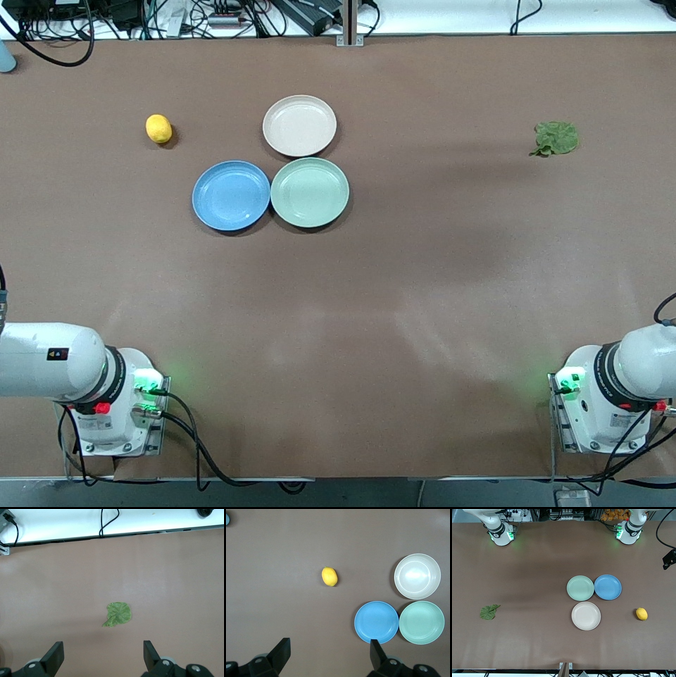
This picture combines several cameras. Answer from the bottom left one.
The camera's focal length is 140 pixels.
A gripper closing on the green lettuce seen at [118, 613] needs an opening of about 109 millimetres.
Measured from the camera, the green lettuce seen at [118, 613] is 621 millimetres away.
